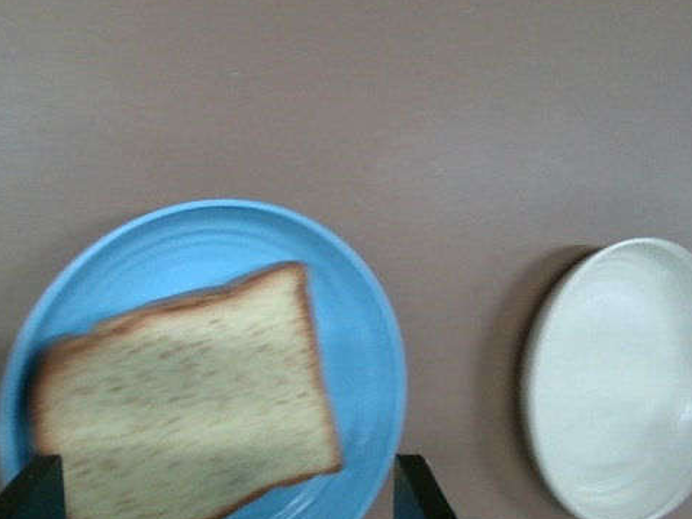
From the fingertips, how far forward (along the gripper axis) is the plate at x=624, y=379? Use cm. About 24.4 cm.
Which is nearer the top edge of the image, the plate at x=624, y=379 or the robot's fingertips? The plate at x=624, y=379.
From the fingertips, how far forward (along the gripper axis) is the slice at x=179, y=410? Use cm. About 9.8 cm.
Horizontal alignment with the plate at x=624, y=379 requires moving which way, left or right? Right.
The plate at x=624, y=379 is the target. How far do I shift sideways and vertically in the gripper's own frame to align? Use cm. 27.4 cm to the right / 5.1 cm down.
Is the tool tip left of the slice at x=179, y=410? No.
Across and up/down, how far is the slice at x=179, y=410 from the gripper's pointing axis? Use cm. 3.1 cm to the left / 2.0 cm down.
